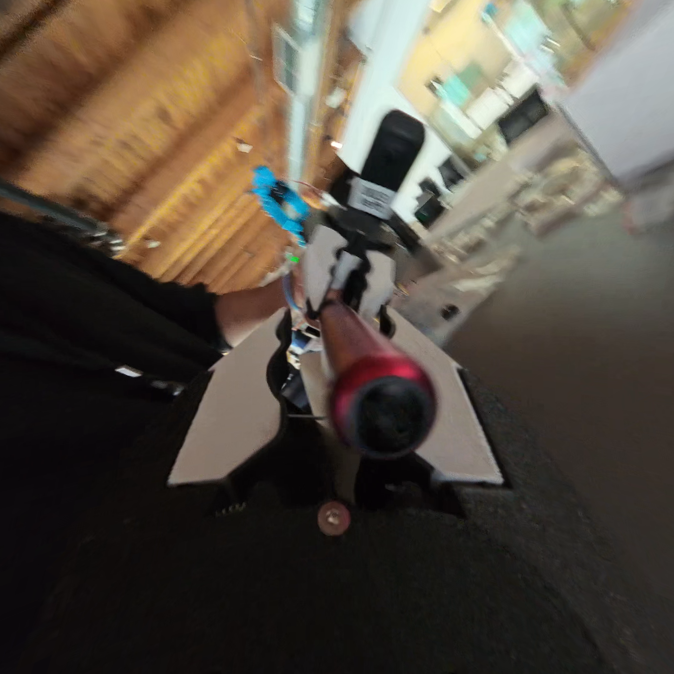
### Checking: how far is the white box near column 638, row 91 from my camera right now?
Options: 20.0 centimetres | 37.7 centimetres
20.0 centimetres

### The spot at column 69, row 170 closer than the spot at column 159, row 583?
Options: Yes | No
No

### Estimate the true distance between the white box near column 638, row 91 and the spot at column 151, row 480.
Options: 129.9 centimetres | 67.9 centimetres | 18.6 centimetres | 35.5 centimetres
35.5 centimetres

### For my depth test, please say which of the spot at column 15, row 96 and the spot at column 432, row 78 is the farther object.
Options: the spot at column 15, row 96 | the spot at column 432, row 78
the spot at column 432, row 78

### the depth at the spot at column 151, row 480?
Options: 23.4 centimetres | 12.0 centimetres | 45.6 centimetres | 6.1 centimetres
6.1 centimetres

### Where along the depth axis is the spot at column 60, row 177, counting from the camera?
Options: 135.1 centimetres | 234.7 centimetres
234.7 centimetres

